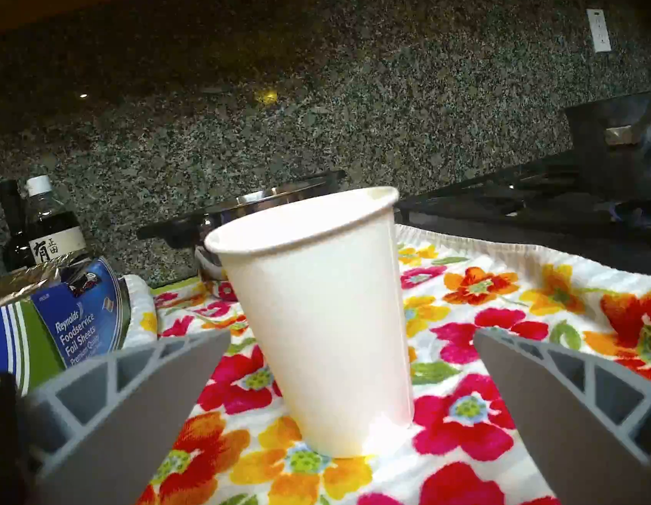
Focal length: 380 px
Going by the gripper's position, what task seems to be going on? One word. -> Grasping
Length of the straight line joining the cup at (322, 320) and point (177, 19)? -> 61.1 centimeters
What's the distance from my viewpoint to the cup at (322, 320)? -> 13.7 centimeters
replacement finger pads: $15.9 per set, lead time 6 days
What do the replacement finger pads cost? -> $15.9 per set
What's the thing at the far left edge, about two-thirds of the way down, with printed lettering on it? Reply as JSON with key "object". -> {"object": "box of foil sheets"}
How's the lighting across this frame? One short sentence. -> The foreground is brightly lit while the background is dim.
